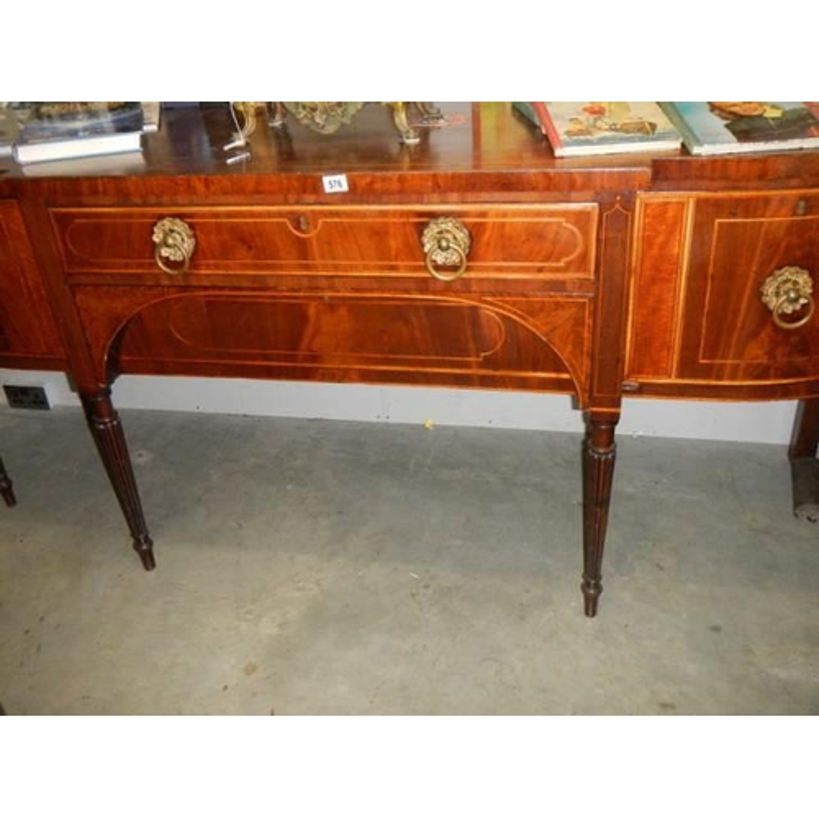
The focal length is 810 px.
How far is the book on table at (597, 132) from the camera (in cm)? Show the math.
Edge pixels: (513, 104), (681, 145)
True size ≈ 26.7 cm
Apparent size = √((681 − 513)² + (145 − 104)²) = 173 px
Depth = focal length × true size / apparent size = 810 × 26.7 / 173 = 125.0 cm
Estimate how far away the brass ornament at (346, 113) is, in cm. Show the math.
Edge pixels: (272, 114), (443, 122)
True size ≈ 31.3 cm
Apparent size = √((443 − 272)² + (122 − 114)²) = 171 px
Depth = focal length × true size / apparent size = 810 × 31.3 / 171 = 148.3 cm
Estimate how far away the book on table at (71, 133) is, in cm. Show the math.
Edge pixels: (0, 134), (143, 132)
True size ≈ 25.8 cm
Apparent size = √((143 − 0)² + (134 − 132)²) = 143 px
Depth = focal length × true size / apparent size = 810 × 25.8 / 143 = 146.1 cm
